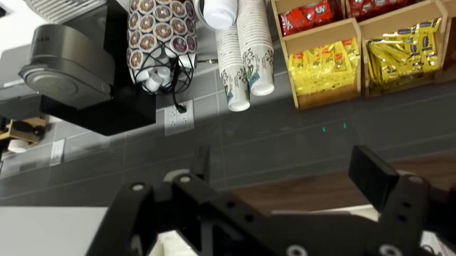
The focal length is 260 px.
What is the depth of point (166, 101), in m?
0.970
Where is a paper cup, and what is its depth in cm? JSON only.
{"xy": [233, 76], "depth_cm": 70.3}
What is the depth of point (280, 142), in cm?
77.2
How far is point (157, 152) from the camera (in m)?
0.911
